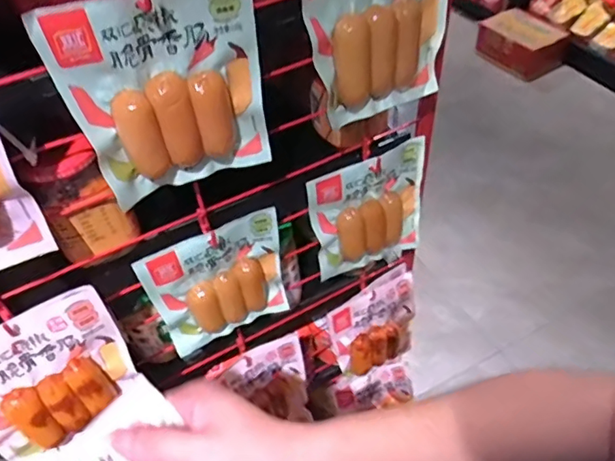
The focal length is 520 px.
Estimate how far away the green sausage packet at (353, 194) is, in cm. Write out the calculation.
Edge pixels: (423, 136), (321, 280)
Physical span: about 18.7 cm
Span in pixels = sqrt((423 - 321)^2 + (280 - 136)^2) = 176 px
Depth = focal length * physical span / span in pixels = 520 * 18.7 / 176 = 55.2 cm
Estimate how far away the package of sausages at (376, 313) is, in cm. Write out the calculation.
Edge pixels: (328, 332), (415, 303)
Physical span: about 12.0 cm
Span in pixels = sqrt((415 - 328)^2 + (332 - 303)^2) = 92 px
Depth = focal length * physical span / span in pixels = 520 * 12.0 / 92 = 67.8 cm
